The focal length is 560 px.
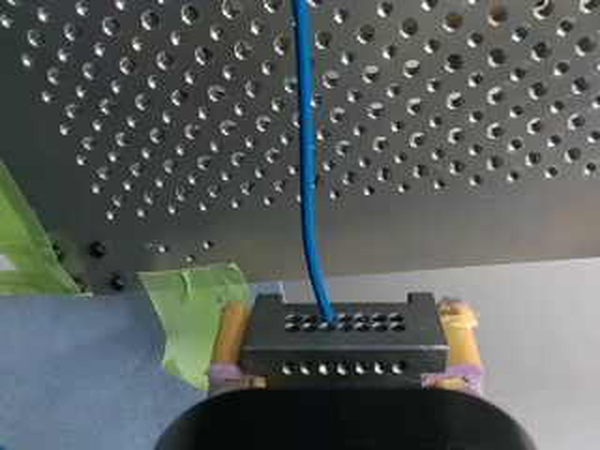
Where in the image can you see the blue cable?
(304, 169)

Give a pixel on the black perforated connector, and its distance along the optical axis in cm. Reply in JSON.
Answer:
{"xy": [345, 355], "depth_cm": 10.9}

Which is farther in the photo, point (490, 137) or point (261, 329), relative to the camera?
point (490, 137)

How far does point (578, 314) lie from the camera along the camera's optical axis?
377 mm

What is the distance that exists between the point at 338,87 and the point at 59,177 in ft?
0.57

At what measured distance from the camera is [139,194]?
1.127 feet

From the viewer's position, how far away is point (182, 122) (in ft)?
1.01

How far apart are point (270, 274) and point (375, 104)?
137 millimetres

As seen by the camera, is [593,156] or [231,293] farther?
[231,293]

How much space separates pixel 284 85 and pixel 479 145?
0.11 meters

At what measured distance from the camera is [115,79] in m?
0.30

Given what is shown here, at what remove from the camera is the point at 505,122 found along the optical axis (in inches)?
11.30

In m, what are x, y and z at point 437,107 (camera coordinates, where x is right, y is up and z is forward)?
(0.071, 0.060, 0.287)

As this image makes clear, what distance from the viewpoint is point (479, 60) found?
26.9cm

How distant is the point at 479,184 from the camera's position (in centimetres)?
31.2

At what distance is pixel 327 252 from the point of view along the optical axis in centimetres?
35.4

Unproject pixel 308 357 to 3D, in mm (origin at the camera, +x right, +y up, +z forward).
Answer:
(2, -26, 110)

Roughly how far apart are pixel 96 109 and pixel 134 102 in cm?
2.2

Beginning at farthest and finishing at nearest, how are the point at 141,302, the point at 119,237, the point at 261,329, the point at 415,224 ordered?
the point at 141,302 → the point at 119,237 → the point at 415,224 → the point at 261,329
